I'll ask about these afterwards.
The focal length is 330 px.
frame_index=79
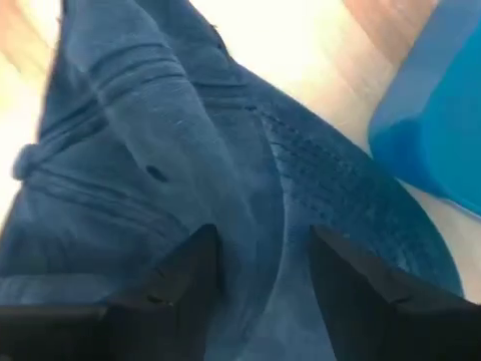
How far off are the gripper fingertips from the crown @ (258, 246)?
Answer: 18 mm.
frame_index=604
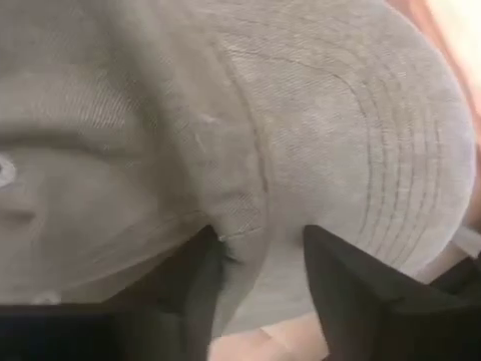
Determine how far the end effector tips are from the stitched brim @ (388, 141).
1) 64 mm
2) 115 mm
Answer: 1
